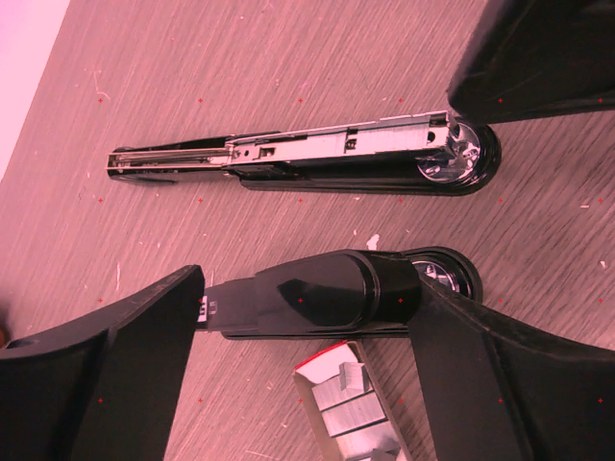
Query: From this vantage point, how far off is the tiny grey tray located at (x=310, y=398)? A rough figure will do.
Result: 8 inches
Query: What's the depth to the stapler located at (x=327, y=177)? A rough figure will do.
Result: 8 inches
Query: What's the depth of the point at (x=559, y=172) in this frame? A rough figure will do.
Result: 6 inches
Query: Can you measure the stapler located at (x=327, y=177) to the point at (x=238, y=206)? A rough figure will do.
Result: 3 inches
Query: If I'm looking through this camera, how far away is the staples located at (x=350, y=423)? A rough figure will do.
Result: 7 inches
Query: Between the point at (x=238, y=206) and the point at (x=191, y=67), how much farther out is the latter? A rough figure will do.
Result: 2 inches
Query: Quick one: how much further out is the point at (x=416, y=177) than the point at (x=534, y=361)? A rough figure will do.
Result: 5 inches
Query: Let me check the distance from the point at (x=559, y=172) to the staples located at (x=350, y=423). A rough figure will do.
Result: 6 inches
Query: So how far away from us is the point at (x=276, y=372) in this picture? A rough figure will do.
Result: 9 inches
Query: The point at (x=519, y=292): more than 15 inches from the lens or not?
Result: no
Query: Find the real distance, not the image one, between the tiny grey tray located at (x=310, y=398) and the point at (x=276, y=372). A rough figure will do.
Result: 1 inch
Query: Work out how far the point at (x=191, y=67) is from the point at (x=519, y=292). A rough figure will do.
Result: 11 inches
